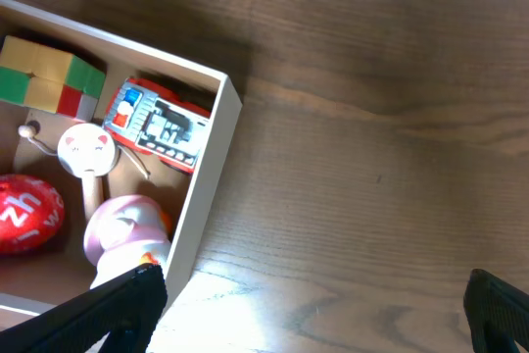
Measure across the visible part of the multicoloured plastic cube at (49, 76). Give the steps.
Physical size ≈ 4.8 cm
Opposite edges: (40, 109), (57, 49)
Size in pixels = √((57 − 40)² + (109 − 49)²) = 62 px
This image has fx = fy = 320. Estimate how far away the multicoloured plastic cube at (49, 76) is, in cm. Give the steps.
Distance from the camera = focal length × physical size / size in pixels = 320 × 4.8 / 62 = 24.8 cm
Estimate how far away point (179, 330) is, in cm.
31.0
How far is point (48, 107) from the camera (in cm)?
24.5
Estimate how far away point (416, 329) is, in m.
0.337
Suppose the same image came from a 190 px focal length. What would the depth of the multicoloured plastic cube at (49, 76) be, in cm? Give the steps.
Distance from the camera = focal length × physical size / size in pixels = 190 × 4.8 / 62 = 14.7 cm
